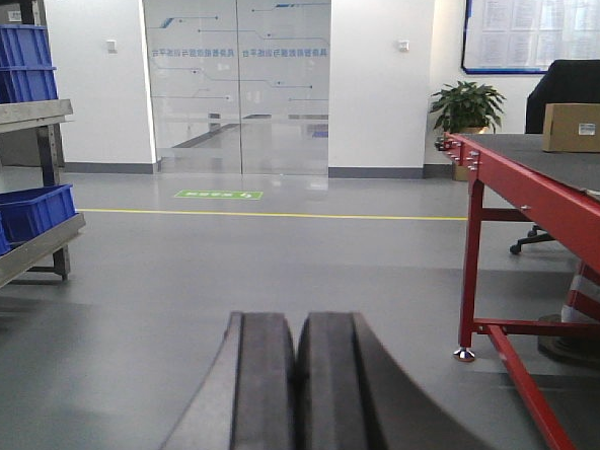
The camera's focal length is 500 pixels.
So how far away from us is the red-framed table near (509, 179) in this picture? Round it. 1.4 m
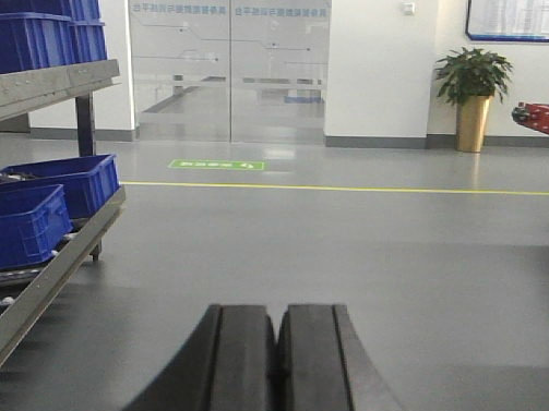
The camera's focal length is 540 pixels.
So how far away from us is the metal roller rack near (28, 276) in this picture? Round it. 1.5 m
